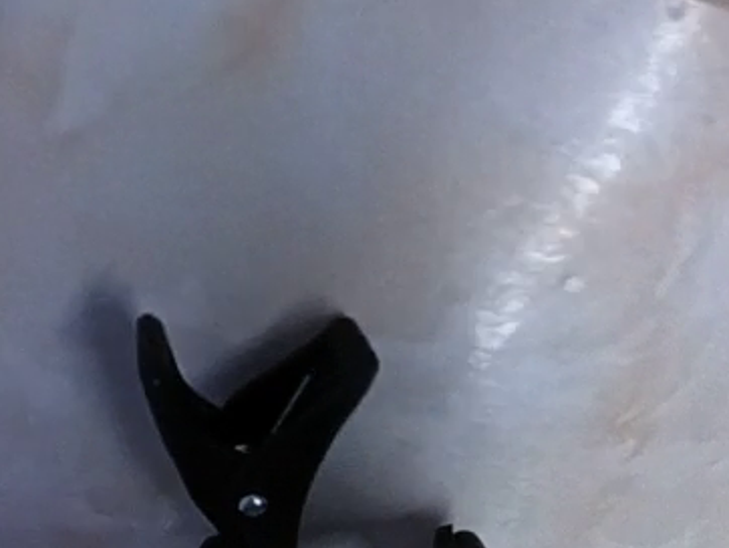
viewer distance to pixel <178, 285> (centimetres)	8.2
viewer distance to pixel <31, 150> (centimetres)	7.4
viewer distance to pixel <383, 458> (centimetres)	9.5
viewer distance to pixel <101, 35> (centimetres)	7.1
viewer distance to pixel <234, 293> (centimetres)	8.3
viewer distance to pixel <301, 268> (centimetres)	8.3
